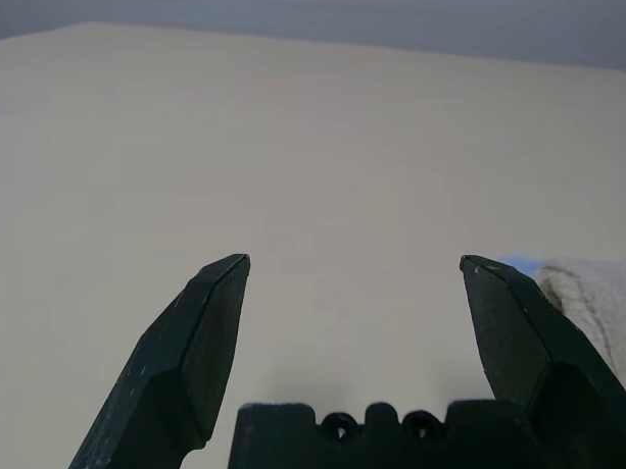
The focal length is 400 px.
Prompt: What's the depth of pixel 363,160 in this frame?
(1) 231 mm
(2) 681 mm
(3) 397 mm
(4) 135 mm
Response: 3

Prompt: How far is it from pixel 292,438 over to pixel 623,172?
(1) 51 mm
(2) 475 mm
(3) 226 mm
(4) 108 mm
Response: 2

Prompt: camera to pixel 292,438 distance pls
(1) 106 mm
(2) 185 mm
(3) 61 mm
Response: 3

Prompt: Which of pixel 623,172 and pixel 376,307 is the camera farther from?
(1) pixel 623,172
(2) pixel 376,307
Response: 1

Prompt: What distance separates pixel 486,92 from the camera?
(1) 1040 mm
(2) 345 mm
(3) 599 mm
Response: 3

Prompt: From where this photo was taken, how far away is pixel 363,283?
(1) 855 mm
(2) 137 mm
(3) 464 mm
(4) 252 mm
Response: 4

